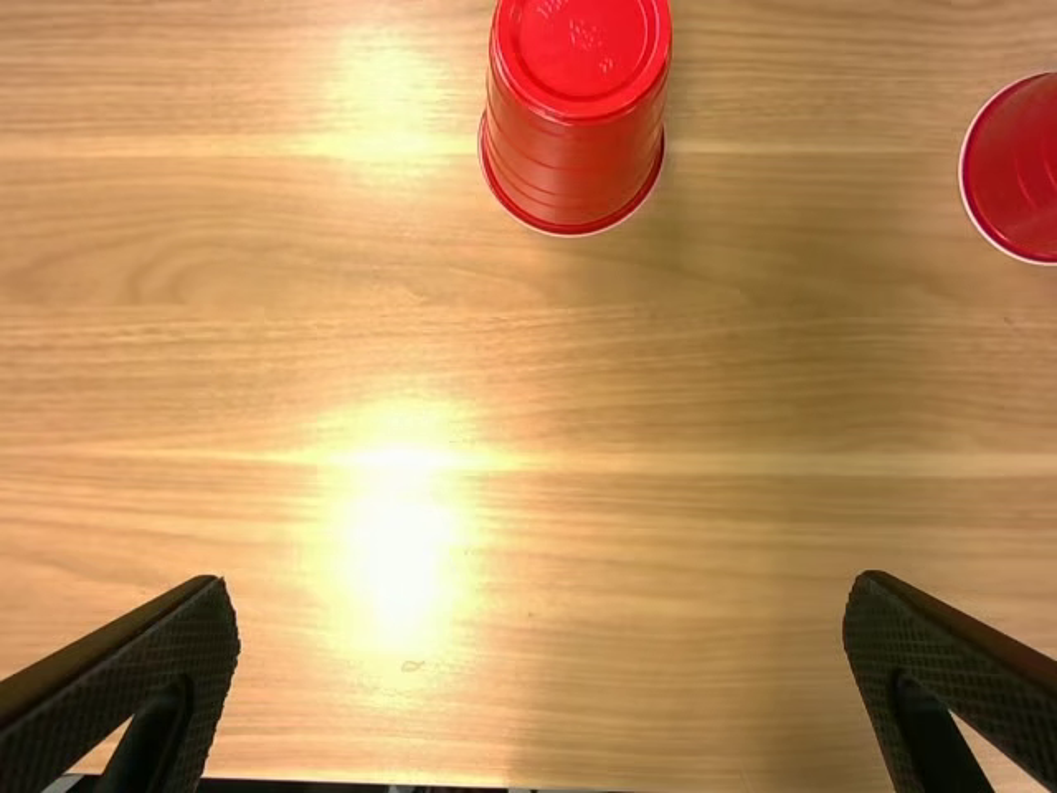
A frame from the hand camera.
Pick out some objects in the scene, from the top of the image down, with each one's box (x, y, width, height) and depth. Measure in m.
- red plastic cup: [479, 0, 193, 236], 0.235 m
- red plastic cup: [960, 74, 97, 192], 0.302 m

